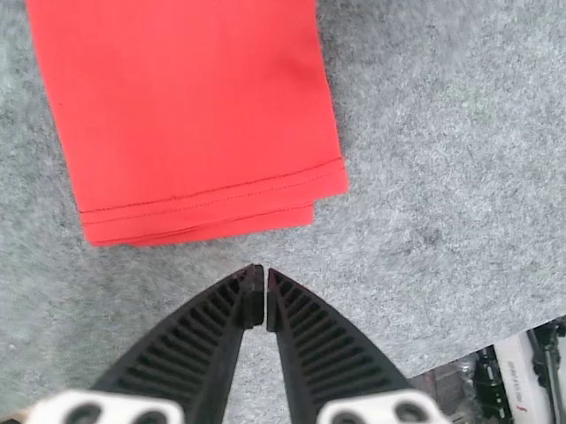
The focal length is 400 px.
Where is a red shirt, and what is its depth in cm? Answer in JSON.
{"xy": [186, 106], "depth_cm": 21.5}
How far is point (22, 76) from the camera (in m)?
0.223
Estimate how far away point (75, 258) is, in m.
0.249
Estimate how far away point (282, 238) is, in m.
0.266
